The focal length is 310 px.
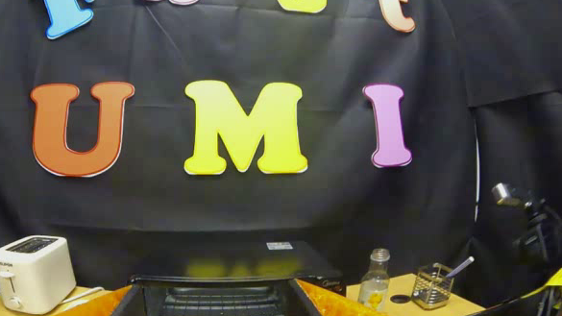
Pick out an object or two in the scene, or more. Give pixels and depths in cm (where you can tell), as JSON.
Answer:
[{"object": "wire holder", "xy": [431, 287]}, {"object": "white toaster", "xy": [32, 273], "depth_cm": 41.3}, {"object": "electric oven", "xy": [220, 303], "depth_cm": 57.0}, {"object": "small bottle", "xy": [374, 278], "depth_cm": 53.7}]

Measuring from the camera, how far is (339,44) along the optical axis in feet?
2.99

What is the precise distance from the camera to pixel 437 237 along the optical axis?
3.187ft

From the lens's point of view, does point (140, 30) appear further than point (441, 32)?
No

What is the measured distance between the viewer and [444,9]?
40.80 inches

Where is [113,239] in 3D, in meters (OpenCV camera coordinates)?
(-0.435, 0.254, 0.704)

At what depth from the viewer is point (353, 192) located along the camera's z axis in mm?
887

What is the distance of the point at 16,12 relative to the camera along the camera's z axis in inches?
24.06

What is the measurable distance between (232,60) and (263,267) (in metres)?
0.65

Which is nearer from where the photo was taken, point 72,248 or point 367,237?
point 72,248

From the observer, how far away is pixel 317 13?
91.4 cm

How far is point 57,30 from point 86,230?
0.71 metres

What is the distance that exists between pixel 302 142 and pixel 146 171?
43.8 centimetres

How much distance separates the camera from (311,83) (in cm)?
89.3

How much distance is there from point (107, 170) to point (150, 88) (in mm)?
285

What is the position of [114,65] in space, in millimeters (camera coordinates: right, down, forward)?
(-463, -305, 747)

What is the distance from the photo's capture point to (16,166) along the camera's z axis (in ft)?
2.04
